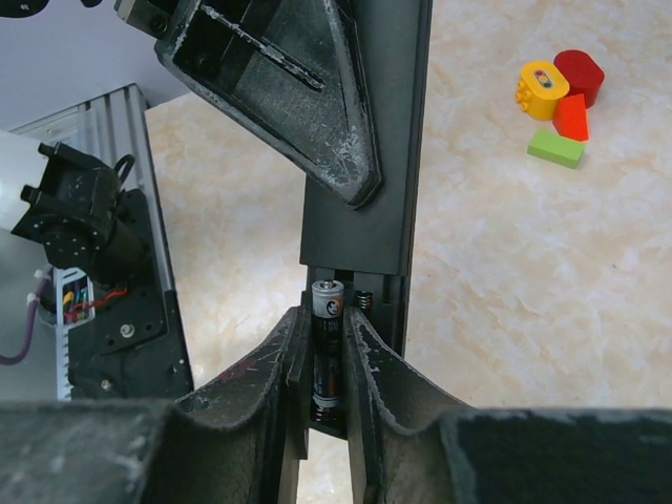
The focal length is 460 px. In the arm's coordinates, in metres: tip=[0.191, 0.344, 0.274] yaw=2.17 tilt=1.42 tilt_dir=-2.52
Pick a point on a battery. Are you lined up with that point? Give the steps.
Battery: pixel (329, 310)
Spot straight below the gripper: (325, 317)
Offset right in the picture ≈ 0.004 m
Offset up in the picture ≈ -0.004 m
Picture right, in the arm's axes = (cos(yaw), sin(yaw)) = (cos(2.17), sin(2.17)) = (-0.564, 0.826)
Picture up, in the arm's axes = (-sin(yaw), cos(yaw)) = (-0.826, -0.564)
Move = offset right × picture right + offset up × picture up = 0.004 × (-0.564, 0.826) + (-0.004) × (-0.826, -0.564) = (0.001, 0.006) m
New position = tip + move = (0.191, 0.344) + (0.001, 0.006) = (0.192, 0.350) m
Distance to move = √(0.001² + 0.006²) = 0.006 m
Lined up (within 0.02 m)? 0.006 < 0.02, so yes
